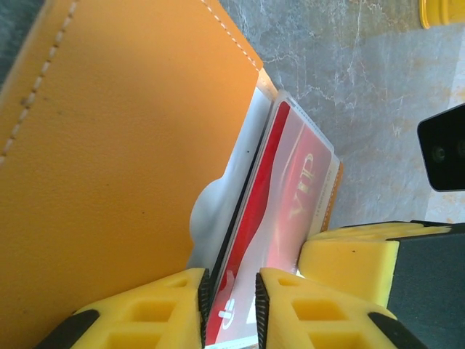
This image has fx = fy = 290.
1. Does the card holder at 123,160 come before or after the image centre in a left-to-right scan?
before
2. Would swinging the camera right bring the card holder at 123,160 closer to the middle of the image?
no
